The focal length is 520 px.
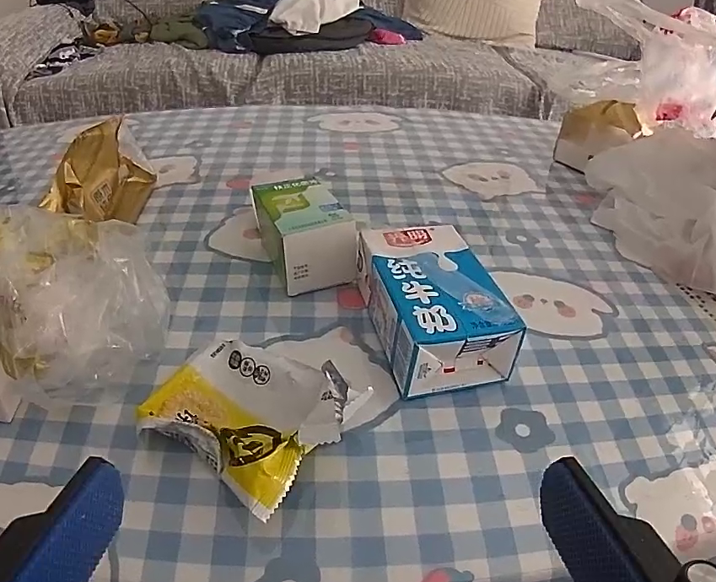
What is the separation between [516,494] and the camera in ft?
0.74

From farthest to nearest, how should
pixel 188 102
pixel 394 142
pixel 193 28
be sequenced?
1. pixel 193 28
2. pixel 188 102
3. pixel 394 142

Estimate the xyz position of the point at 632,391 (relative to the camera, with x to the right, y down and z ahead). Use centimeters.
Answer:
(16.9, 5.9, 28.3)

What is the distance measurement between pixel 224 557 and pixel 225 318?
0.514 feet

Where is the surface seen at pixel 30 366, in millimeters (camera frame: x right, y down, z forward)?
(-150, 33, 203)

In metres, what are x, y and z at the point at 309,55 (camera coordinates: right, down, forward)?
(-0.108, -0.546, 1.113)

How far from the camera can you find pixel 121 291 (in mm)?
243

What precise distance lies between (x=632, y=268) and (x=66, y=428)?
1.394ft

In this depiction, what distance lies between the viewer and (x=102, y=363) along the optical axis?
236 mm

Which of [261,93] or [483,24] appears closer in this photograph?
[261,93]

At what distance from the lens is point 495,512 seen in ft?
0.72

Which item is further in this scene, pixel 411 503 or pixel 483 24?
pixel 483 24

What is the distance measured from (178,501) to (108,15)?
1717mm

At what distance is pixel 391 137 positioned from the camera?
0.57 meters

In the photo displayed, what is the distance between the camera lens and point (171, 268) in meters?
0.35

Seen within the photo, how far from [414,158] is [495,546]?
16.20 inches

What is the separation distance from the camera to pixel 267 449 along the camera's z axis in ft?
0.70

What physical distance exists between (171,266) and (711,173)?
492mm

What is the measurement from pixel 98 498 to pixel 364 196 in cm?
38.4

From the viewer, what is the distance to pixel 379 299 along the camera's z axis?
0.29 metres

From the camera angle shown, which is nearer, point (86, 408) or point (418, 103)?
point (86, 408)

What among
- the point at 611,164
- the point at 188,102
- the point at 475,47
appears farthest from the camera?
the point at 475,47

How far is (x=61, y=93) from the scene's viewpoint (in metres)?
1.03
